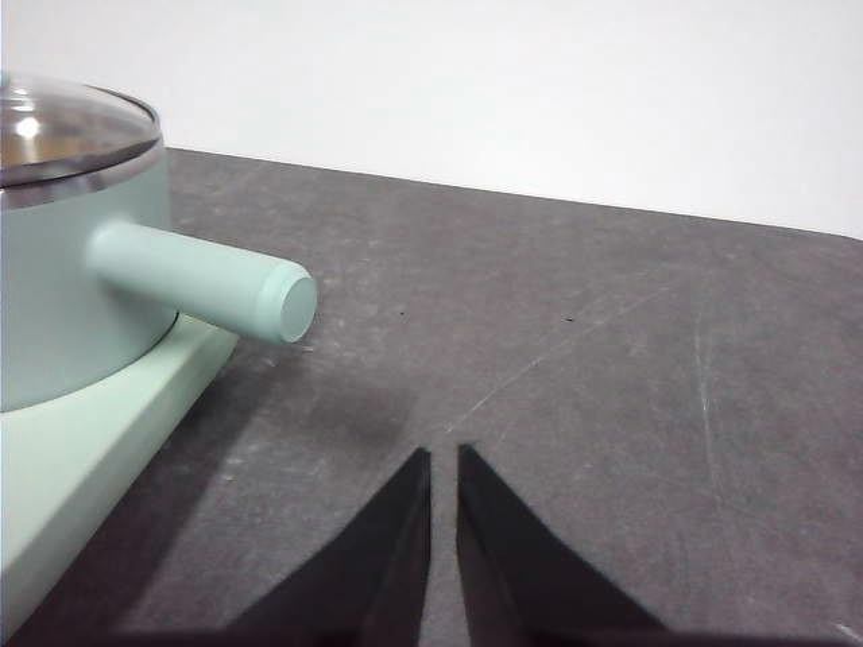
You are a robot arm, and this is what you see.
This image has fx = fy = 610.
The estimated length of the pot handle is 3.4 inches.
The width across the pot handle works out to 1.1 inches.
